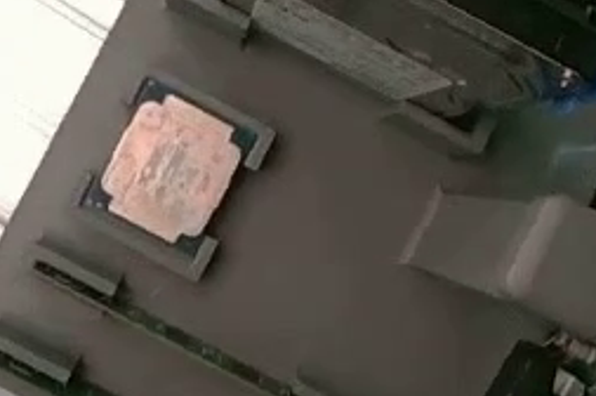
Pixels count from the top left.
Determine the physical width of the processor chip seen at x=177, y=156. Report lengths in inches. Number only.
1.7

